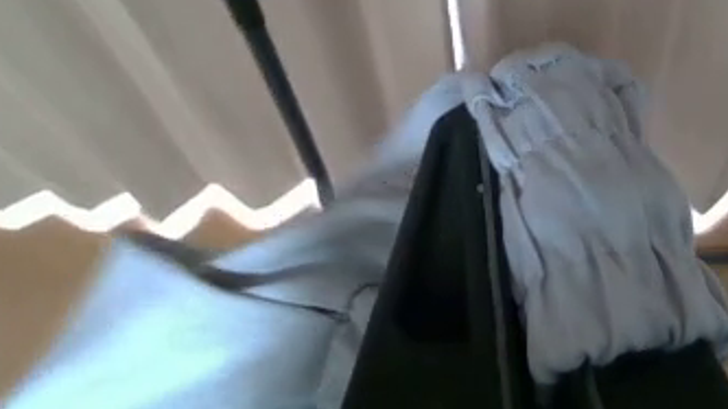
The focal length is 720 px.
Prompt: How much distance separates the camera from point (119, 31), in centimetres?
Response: From the lens, point (119, 31) is about 101.4 centimetres away.

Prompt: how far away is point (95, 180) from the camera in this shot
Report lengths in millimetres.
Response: From where the picture was taken, point (95, 180) is about 1445 millimetres away.

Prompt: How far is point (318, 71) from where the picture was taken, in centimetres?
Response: In this image, the depth of point (318, 71) is roughly 105.4 centimetres.

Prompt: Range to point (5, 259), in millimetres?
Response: The distance from the camera to point (5, 259) is 1585 millimetres.

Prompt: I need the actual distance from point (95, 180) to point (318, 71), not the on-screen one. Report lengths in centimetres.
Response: Going straight from point (95, 180) to point (318, 71) covers 61.5 centimetres.

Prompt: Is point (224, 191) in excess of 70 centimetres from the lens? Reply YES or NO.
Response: YES

